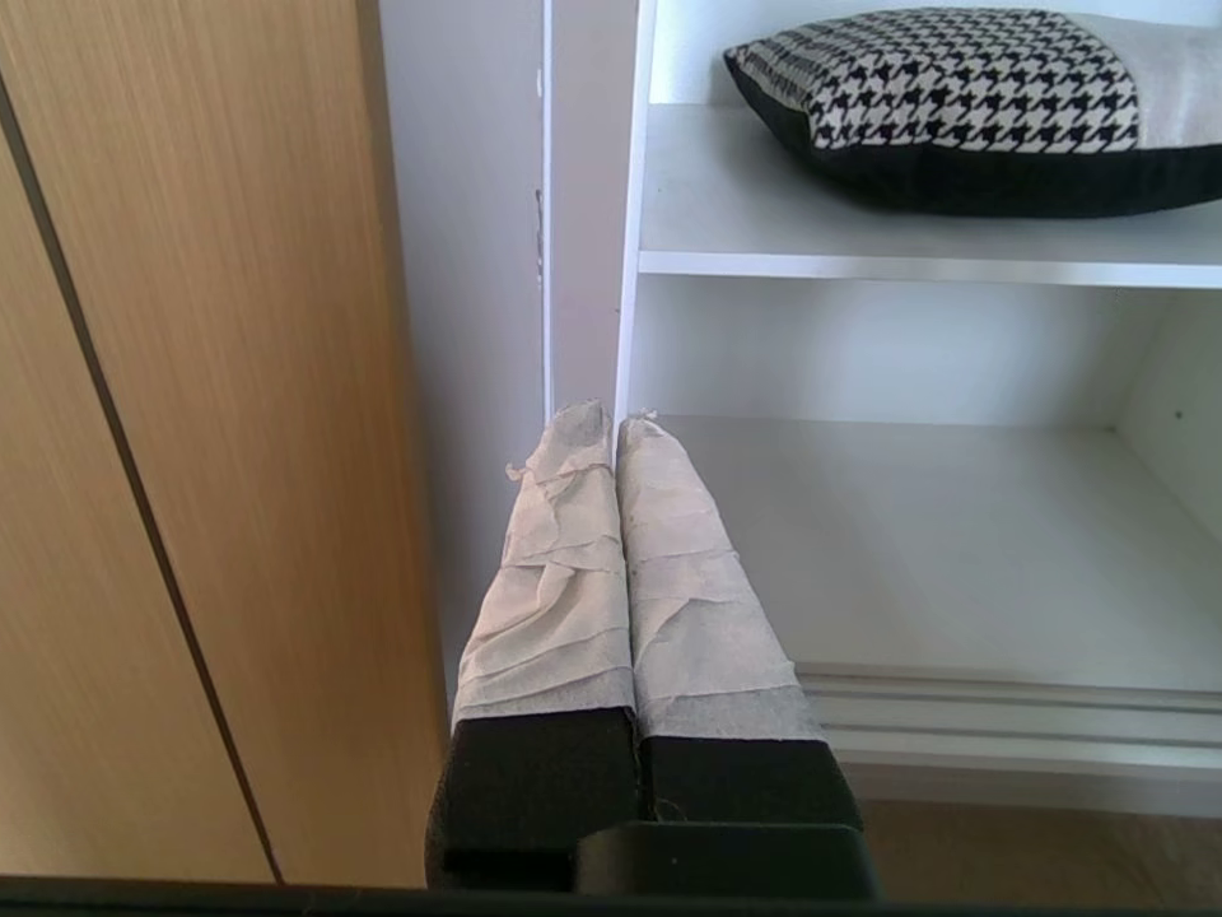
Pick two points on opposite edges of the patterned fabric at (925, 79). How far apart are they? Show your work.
Physical size ≈ 31.6 cm
Edge pixels: (747, 77), (1133, 82)
Apparent size = √((1133 - 747)² + (82 - 77)²) = 386 px
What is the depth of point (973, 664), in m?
0.888
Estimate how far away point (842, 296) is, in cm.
108.8
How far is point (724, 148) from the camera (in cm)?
81.6
